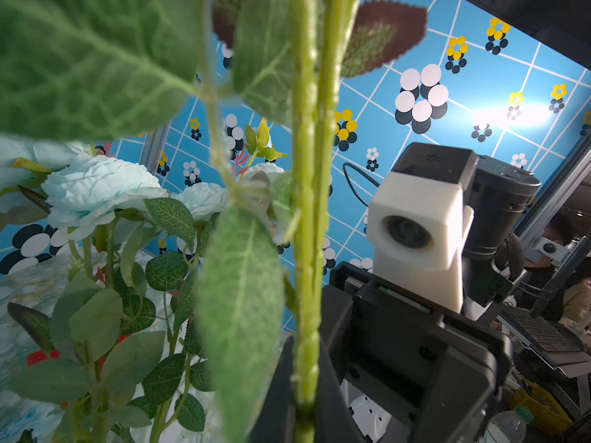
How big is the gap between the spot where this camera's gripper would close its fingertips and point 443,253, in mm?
71

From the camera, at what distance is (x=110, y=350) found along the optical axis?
7.10 inches

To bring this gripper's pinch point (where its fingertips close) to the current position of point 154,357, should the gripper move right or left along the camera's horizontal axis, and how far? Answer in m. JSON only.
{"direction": "left", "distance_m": 0.104}

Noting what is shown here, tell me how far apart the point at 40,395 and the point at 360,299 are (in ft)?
0.67

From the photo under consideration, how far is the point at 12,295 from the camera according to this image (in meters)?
0.53

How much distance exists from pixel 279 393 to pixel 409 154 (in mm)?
104

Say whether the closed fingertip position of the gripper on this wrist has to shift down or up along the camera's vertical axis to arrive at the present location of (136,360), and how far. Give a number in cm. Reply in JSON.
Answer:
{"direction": "down", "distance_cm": 4.7}

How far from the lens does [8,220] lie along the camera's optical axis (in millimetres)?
197

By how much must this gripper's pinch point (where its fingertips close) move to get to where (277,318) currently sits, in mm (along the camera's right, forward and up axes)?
(-7, -11, 14)

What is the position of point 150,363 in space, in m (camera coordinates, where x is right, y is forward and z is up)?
(-0.105, 0.185, -0.096)

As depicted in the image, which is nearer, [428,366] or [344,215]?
[428,366]

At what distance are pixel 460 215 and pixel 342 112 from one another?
0.60m

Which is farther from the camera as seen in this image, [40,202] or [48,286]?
[48,286]

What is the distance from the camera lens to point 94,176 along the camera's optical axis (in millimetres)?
158

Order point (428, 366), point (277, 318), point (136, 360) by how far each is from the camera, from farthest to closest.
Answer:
1. point (136, 360)
2. point (428, 366)
3. point (277, 318)

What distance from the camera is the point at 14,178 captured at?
0.18 metres

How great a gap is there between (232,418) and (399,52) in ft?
0.38

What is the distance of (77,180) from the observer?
0.15 metres

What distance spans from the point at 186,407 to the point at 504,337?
0.23m

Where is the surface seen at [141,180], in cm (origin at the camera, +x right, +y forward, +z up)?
(-11.4, 18.4, 2.9)

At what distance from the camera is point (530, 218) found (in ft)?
1.96

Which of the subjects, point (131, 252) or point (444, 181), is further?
point (131, 252)

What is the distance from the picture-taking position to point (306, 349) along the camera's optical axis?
69mm

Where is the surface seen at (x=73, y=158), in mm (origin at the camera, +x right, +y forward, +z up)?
(-156, 174, 42)

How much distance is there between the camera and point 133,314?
192mm

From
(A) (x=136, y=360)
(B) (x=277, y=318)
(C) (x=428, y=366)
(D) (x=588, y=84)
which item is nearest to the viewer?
(B) (x=277, y=318)

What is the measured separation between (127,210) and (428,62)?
676mm
